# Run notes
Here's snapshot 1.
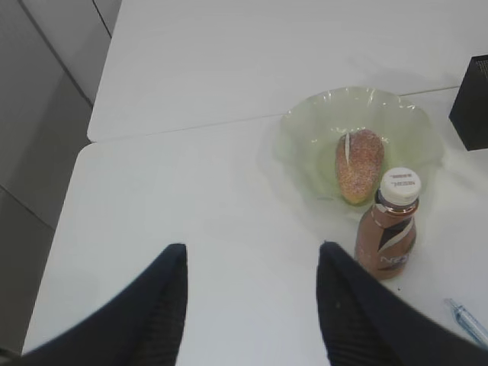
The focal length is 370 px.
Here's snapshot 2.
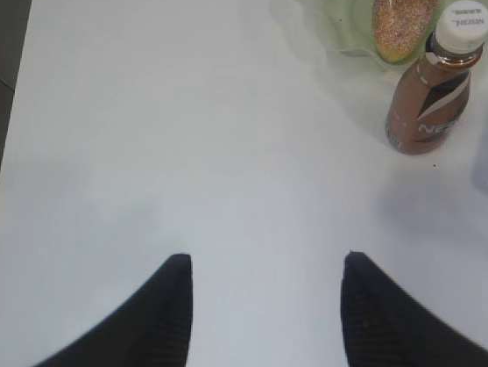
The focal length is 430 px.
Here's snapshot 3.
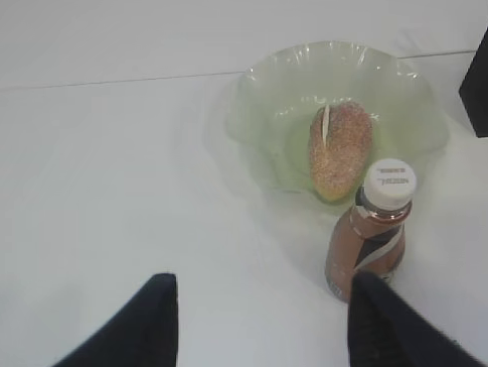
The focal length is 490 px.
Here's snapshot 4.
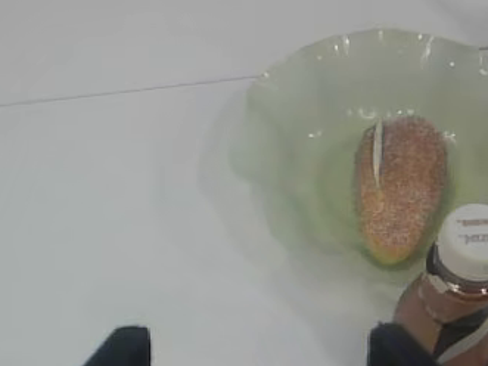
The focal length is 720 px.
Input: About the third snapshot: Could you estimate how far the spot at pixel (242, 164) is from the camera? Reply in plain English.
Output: The camera is 52.7 cm from the spot at pixel (242, 164).
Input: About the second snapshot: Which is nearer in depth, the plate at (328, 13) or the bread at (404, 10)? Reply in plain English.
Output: The bread is closer to the camera.
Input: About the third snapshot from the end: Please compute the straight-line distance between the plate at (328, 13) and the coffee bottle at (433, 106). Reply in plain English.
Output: About 19.7 cm, straight-line.
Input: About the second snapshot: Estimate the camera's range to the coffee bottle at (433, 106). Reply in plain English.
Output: Roughly 32.9 cm.
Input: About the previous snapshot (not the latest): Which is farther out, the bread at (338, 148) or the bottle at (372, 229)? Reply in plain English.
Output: The bread, I'd say.
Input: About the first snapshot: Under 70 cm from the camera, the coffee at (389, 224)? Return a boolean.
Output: True
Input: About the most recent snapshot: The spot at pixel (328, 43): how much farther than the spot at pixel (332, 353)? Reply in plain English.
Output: My estimate is 10.3 cm.
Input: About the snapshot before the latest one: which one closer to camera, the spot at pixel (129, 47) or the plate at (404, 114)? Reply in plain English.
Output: The plate at (404, 114) is nearer.
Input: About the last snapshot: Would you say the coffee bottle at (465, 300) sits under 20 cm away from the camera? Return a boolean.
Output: False
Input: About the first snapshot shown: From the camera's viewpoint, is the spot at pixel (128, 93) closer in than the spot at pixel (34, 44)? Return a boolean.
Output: True
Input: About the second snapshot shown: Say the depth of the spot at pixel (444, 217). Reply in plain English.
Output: I'd say 38.8 cm.
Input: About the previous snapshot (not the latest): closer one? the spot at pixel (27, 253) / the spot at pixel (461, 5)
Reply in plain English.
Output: The spot at pixel (27, 253) is closer.
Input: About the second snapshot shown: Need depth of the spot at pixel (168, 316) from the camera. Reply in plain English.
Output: It's 9.4 cm away.
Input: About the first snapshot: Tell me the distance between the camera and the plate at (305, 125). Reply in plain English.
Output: About 56.7 cm.
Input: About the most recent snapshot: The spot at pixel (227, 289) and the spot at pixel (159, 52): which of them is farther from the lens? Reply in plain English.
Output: I'd go with the spot at pixel (159, 52).
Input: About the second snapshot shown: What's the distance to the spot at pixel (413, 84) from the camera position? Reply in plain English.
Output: Depth: 33.0 cm.
